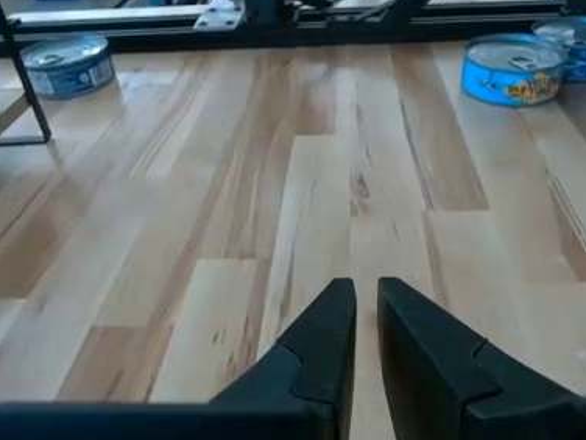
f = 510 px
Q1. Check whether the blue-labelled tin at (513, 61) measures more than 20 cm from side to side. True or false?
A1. False.

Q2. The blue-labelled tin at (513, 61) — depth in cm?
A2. Around 41.9 cm.

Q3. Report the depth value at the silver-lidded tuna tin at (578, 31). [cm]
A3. Around 46.6 cm.

